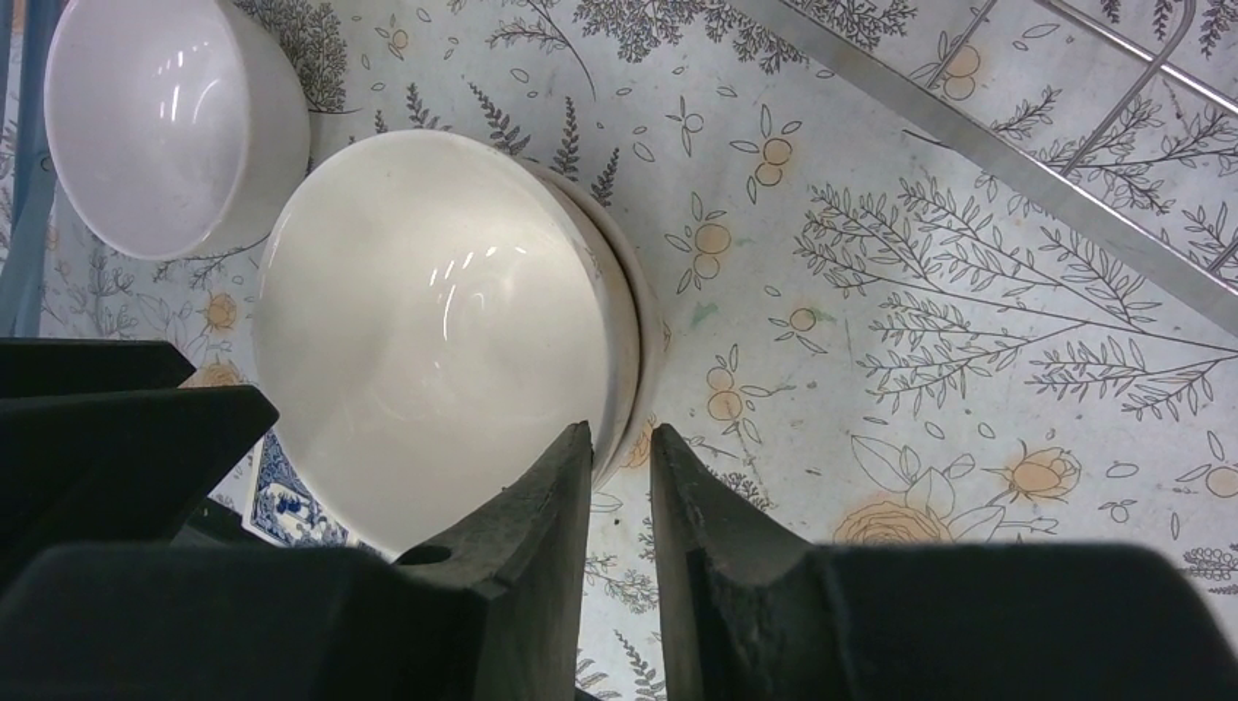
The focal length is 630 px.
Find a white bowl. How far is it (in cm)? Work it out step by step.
Position in the image: (174, 101)
Opposite edges: (47, 129), (308, 129)
Size in the image = 308 − 47 = 261 px
True size ≈ 11.0 cm
Depth = focal length × true size ÷ size in the image = 630 × 11.0 ÷ 261 = 26.6 cm
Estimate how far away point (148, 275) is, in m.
0.324
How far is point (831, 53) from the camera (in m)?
0.207
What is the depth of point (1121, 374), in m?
0.192
